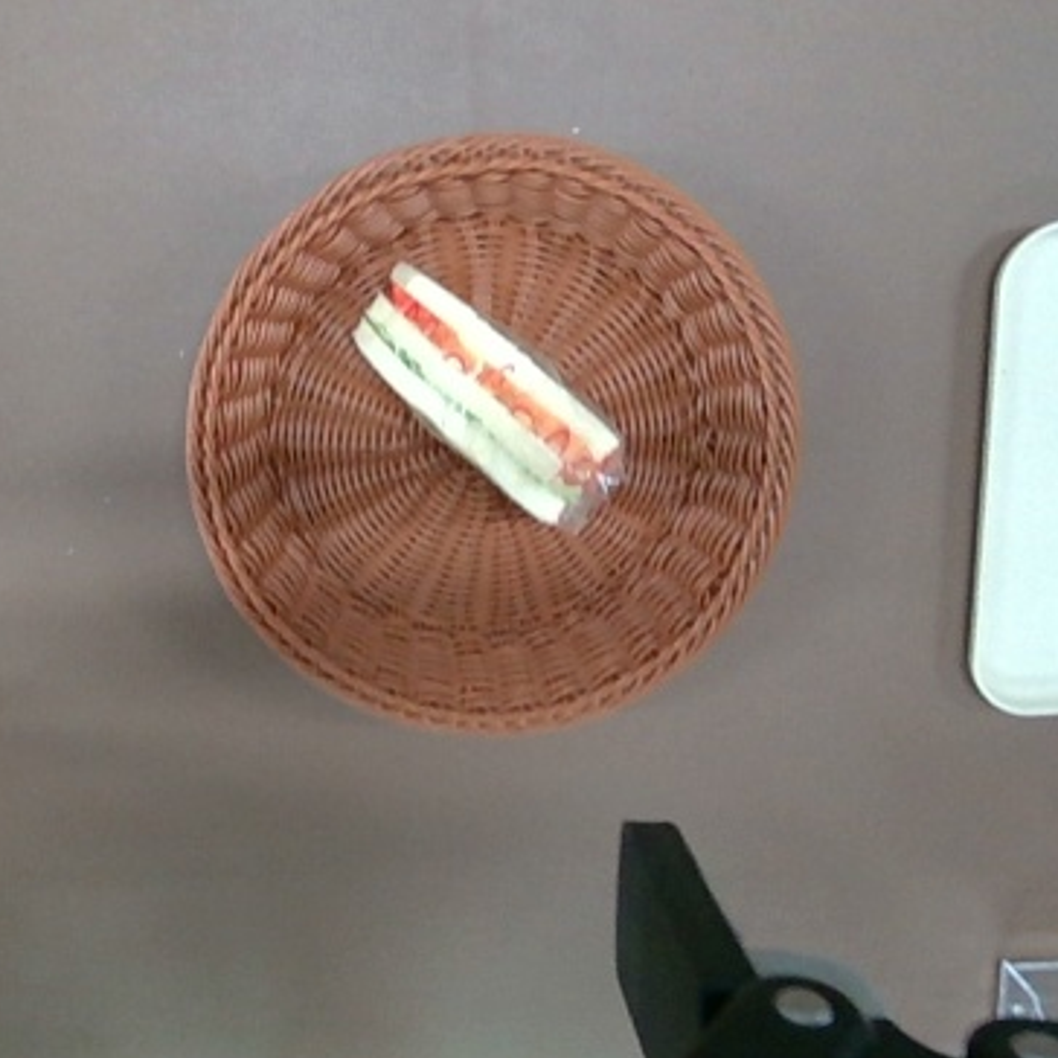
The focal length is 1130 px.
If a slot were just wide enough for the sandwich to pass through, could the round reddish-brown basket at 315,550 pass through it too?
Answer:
no
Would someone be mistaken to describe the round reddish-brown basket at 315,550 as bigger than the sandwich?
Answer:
no
